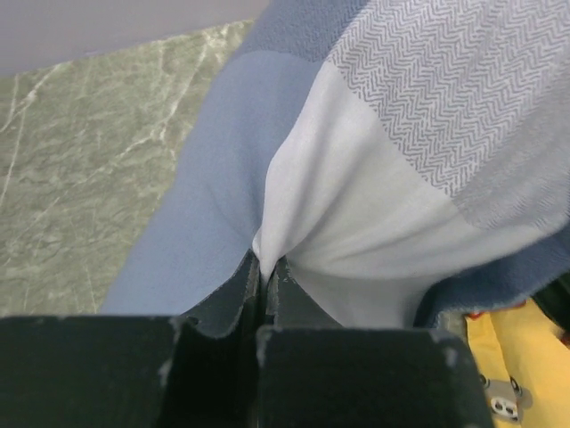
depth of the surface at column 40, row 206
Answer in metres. The surface at column 40, row 206 sits about 0.493m away.
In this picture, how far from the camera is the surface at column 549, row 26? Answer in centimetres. Around 12.9cm.
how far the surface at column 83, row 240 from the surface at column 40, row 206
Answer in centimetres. My estimate is 8.3cm.
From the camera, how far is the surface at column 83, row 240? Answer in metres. About 0.482m.
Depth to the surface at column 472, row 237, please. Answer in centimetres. The depth is 15.0cm.
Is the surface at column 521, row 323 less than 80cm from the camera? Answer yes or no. Yes
